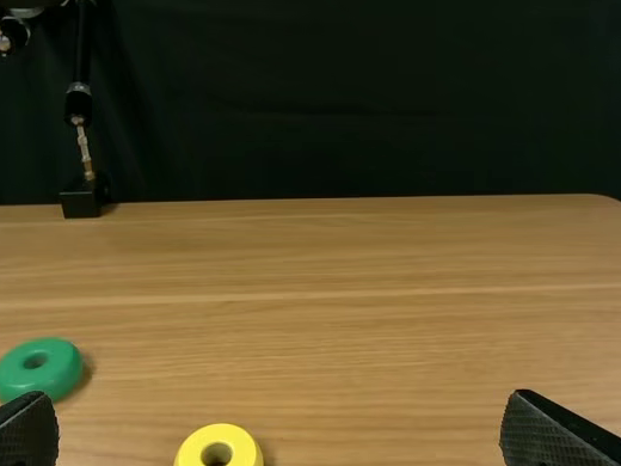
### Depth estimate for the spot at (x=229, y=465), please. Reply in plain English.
The spot at (x=229, y=465) sits about 9.4 inches away.

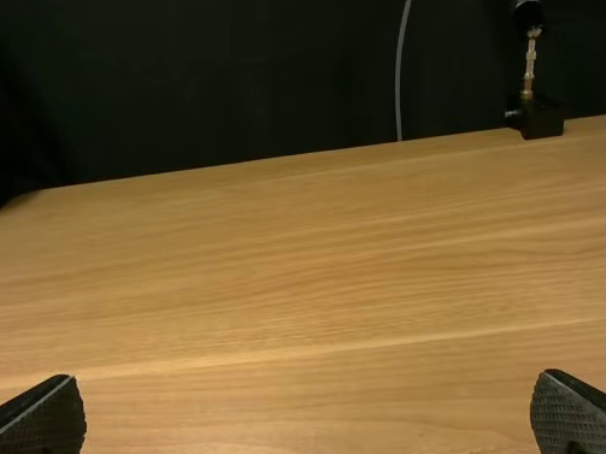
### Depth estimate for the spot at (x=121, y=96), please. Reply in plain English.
The spot at (x=121, y=96) sits about 25.6 inches away.

